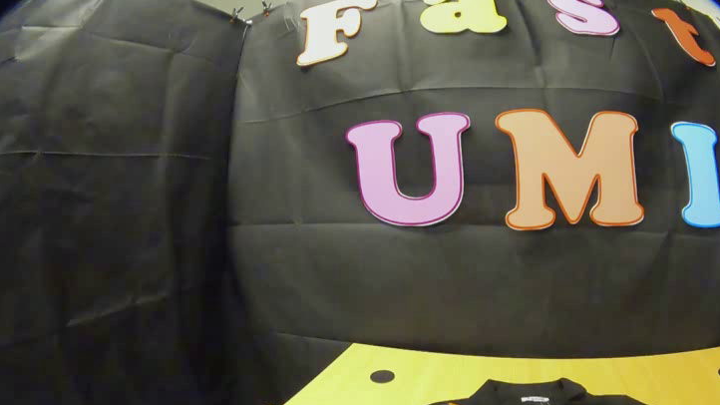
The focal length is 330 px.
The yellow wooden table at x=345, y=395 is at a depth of 46 centimetres.
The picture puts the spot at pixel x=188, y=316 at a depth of 68 centimetres.
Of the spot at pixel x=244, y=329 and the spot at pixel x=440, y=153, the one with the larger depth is the spot at pixel x=244, y=329.
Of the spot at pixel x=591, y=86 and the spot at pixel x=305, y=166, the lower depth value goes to the spot at pixel x=591, y=86.
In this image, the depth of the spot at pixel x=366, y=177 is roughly 78 centimetres.
